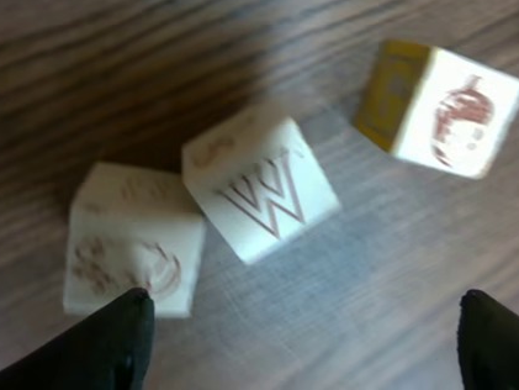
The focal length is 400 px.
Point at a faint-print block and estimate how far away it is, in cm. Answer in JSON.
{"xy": [133, 254], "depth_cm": 9.6}
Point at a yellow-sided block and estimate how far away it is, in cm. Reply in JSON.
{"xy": [448, 112], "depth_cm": 10.3}
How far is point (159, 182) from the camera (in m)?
0.108
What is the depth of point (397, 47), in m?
0.115
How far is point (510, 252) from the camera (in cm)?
17.0
